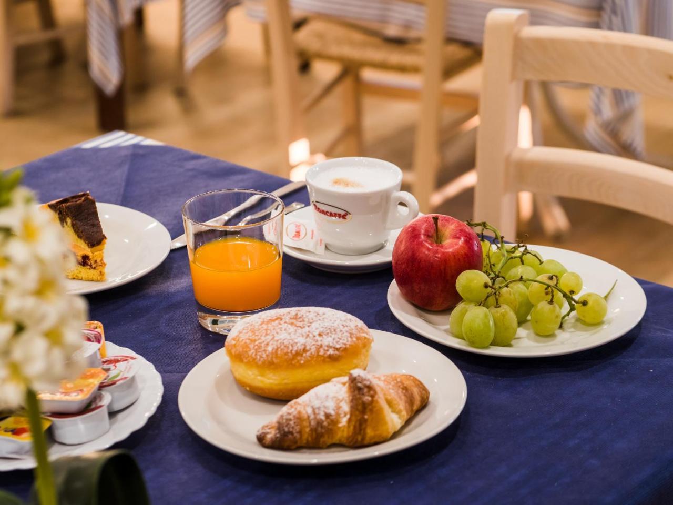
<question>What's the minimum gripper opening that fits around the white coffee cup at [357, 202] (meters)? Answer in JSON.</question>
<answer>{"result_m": 0.098}</answer>
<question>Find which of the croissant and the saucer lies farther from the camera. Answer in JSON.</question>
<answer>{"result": "saucer"}</answer>
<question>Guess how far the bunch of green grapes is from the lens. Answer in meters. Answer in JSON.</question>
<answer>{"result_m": 0.998}</answer>
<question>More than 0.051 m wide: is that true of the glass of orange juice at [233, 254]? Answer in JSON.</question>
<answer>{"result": true}</answer>
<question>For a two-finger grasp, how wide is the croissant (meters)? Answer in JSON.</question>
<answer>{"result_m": 0.048}</answer>
